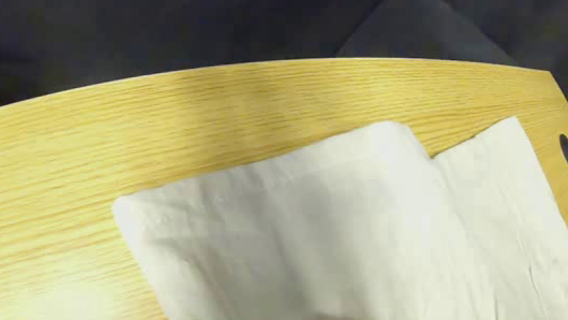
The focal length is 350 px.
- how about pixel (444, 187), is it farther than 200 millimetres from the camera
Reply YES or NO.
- YES.
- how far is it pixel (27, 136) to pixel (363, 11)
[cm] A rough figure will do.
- Looks like 57 centimetres.
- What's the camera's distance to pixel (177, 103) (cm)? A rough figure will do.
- Looks like 19 centimetres.
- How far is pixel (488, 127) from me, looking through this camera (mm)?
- The camera is 304 millimetres from pixel (488, 127).
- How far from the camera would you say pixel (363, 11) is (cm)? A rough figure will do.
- Pixel (363, 11) sits about 56 centimetres away.
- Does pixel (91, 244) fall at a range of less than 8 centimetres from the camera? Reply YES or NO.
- NO.
